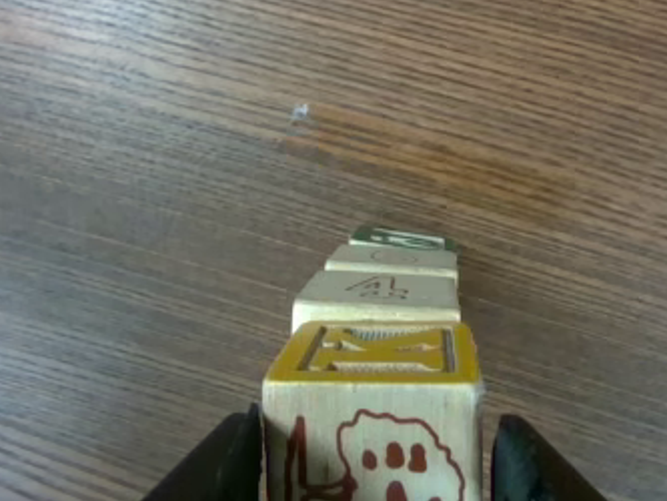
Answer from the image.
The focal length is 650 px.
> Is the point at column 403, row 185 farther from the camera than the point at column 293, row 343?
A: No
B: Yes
B
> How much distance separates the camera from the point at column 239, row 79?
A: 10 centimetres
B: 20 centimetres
B
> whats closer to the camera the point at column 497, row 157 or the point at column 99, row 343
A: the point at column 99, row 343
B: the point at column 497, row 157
B
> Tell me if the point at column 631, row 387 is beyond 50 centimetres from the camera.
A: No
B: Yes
A
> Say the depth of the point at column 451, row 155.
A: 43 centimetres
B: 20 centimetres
B
